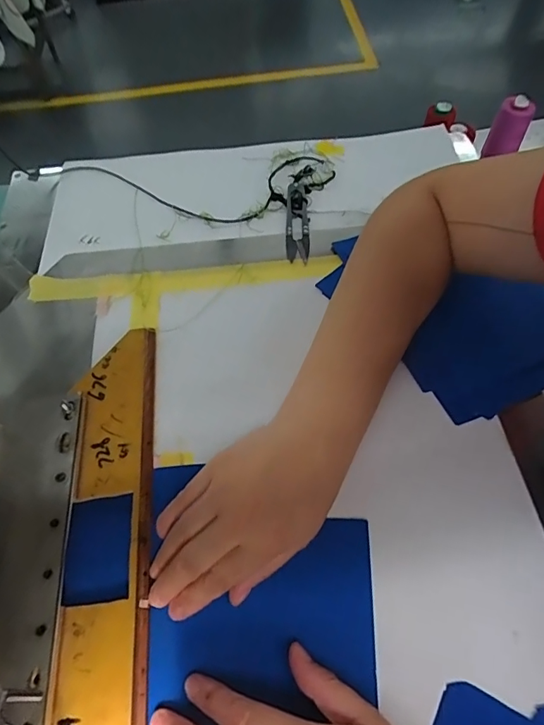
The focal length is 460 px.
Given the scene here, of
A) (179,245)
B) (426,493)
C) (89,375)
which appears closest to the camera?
(426,493)

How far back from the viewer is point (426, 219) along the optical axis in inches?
12.58

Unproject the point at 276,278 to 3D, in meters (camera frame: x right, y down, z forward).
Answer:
(0.004, -0.077, 0.420)

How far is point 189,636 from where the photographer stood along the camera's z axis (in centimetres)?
27.5

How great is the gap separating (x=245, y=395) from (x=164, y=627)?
0.162 m

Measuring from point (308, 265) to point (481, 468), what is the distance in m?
0.223

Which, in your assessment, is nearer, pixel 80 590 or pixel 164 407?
pixel 80 590

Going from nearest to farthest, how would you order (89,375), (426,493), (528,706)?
(528,706)
(426,493)
(89,375)

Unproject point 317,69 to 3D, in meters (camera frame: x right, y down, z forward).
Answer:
(0.213, -1.358, 2.147)

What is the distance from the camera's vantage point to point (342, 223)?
45.3cm

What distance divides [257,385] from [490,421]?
0.176 m

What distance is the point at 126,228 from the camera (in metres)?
0.459

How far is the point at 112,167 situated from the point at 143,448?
1.092ft

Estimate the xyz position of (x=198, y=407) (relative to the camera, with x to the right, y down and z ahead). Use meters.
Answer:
(-0.056, 0.034, 0.349)

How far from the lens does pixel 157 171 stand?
19.78 inches

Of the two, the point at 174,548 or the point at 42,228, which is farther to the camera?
the point at 42,228

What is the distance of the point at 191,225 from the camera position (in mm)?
456

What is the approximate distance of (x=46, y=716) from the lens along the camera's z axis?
25.1cm

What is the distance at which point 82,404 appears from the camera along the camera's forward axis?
0.349m

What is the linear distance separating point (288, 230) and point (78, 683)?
378mm

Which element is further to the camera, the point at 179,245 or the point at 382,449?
the point at 179,245

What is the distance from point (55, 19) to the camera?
199.1 cm

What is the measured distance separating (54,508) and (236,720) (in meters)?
0.167
